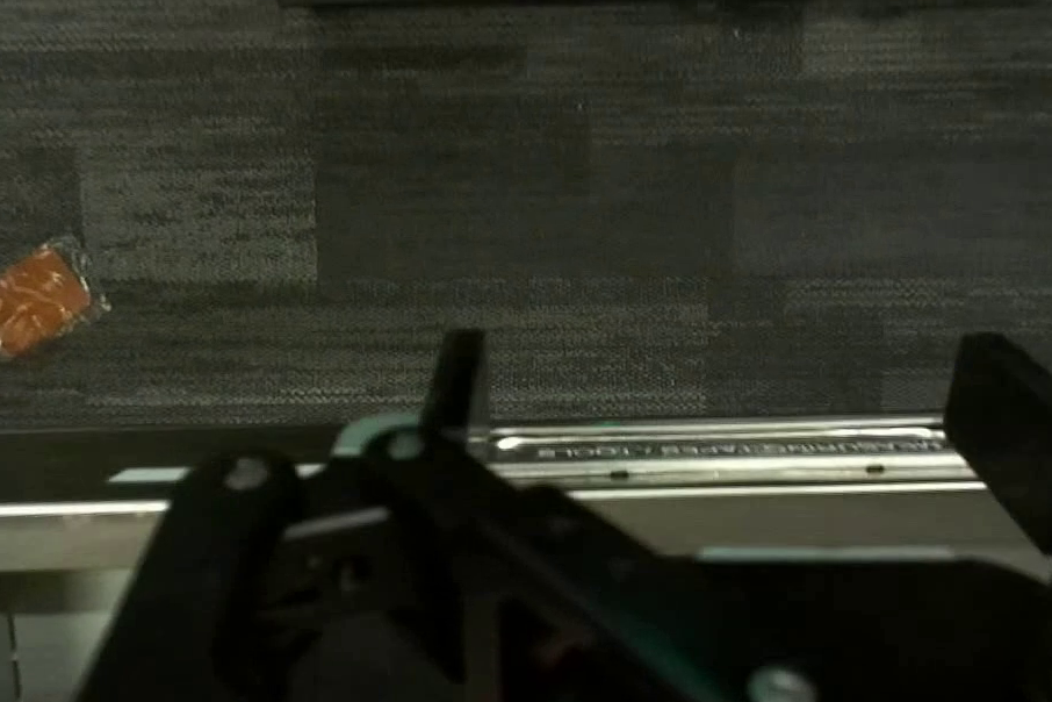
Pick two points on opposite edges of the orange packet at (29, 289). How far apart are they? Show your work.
Real size ≈ 11.9 cm
Opposite edges: (14, 263), (57, 337)
Apparent size = √((57 - 14)² + (337 - 263)²) = 86 px
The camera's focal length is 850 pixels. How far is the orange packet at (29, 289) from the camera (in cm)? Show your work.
Depth = focal length · real size / apparent size = 850 · 11.9 / 86 = 117.6 cm
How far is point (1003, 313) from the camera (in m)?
1.180
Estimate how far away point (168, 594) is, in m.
0.087
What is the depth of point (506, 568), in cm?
8.8
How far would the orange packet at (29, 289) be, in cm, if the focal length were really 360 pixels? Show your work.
Depth = focal length · real size / apparent size = 360 · 11.9 / 86 = 49.8 cm
